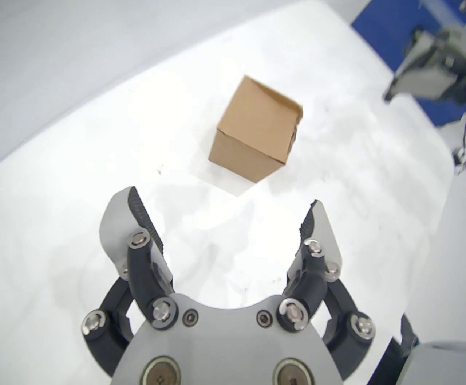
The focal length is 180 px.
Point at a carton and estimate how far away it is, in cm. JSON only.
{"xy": [256, 129], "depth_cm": 18.7}
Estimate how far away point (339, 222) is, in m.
0.283
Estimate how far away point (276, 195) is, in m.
0.265
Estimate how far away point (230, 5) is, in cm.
129.1
